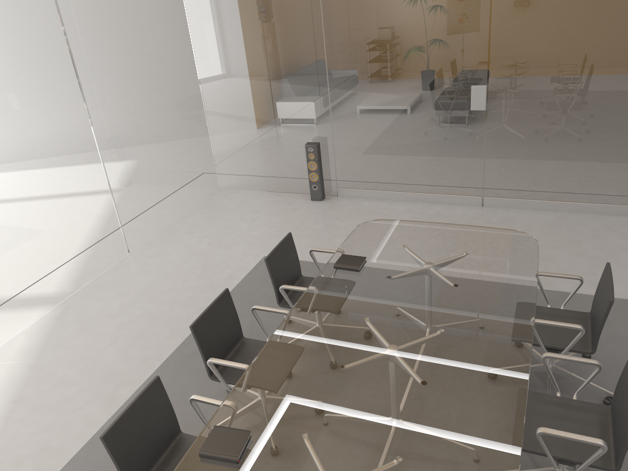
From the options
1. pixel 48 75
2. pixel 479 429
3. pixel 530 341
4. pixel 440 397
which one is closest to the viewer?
pixel 479 429

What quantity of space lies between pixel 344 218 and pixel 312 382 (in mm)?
3519

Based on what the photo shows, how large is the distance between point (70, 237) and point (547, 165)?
475 centimetres

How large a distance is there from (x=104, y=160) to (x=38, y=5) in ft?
4.85

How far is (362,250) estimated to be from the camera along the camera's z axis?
3885 mm

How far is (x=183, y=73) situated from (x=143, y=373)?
3.79 meters

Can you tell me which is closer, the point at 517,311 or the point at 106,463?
the point at 517,311

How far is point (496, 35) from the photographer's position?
5.19 m

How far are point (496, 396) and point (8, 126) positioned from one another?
4.17m

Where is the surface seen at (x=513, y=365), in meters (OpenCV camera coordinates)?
(0.98, 0.64, 2.68)

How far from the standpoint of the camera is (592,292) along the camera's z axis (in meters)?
4.38

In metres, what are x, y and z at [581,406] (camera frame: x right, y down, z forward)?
(1.37, 0.88, 2.78)

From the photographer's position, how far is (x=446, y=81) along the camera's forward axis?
5563 mm

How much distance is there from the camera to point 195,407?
2.84 metres

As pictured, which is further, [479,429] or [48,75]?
[48,75]

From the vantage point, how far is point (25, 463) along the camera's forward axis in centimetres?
338

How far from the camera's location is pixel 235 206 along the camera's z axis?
673 cm

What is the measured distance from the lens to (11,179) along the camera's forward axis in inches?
177

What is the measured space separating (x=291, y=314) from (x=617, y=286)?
285cm

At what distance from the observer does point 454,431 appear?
235 cm

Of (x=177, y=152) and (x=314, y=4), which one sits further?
(x=177, y=152)

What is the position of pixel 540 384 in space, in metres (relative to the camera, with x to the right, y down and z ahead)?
(1.47, 0.97, 3.53)

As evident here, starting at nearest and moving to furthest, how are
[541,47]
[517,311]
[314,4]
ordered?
[517,311]
[541,47]
[314,4]
